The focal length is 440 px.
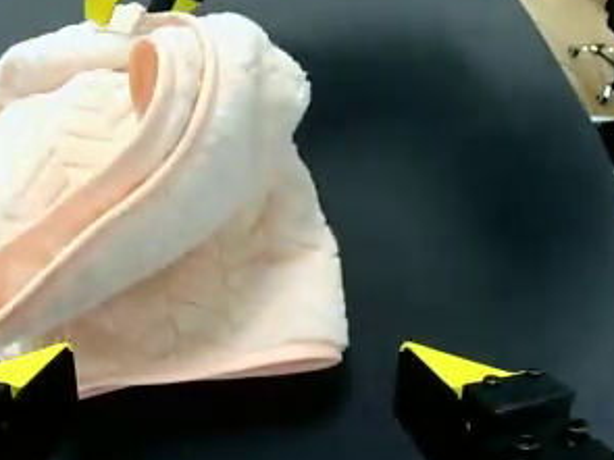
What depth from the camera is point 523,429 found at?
0.07 m

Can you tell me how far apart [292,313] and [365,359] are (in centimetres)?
6.3

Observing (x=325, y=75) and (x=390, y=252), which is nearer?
(x=390, y=252)

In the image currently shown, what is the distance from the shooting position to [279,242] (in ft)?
0.66

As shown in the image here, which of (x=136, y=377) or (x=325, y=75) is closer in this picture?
(x=136, y=377)

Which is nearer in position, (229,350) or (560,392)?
(560,392)

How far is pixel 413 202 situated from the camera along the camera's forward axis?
0.28 metres

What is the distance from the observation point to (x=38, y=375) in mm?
84

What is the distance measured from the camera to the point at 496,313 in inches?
10.30

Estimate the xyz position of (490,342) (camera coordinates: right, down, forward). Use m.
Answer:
(0.115, 0.071, 0.252)

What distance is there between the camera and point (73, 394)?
102 mm

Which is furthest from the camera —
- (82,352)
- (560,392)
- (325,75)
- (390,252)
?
(325,75)

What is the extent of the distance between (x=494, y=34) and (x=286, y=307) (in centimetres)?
36.3

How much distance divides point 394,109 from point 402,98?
0.57 inches

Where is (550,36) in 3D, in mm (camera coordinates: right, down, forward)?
(1308, -933, 1878)

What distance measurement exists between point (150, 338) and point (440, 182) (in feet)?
0.69

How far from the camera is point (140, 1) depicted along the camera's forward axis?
0.30 meters

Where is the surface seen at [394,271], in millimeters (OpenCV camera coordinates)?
(52, 25, 257)

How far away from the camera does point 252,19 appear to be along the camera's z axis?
1.049 ft

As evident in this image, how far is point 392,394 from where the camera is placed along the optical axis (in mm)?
227

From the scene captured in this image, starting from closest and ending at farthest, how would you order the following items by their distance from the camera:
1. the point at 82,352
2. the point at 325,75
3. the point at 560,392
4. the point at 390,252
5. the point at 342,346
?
the point at 560,392, the point at 82,352, the point at 342,346, the point at 390,252, the point at 325,75

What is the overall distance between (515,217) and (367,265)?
0.415 feet
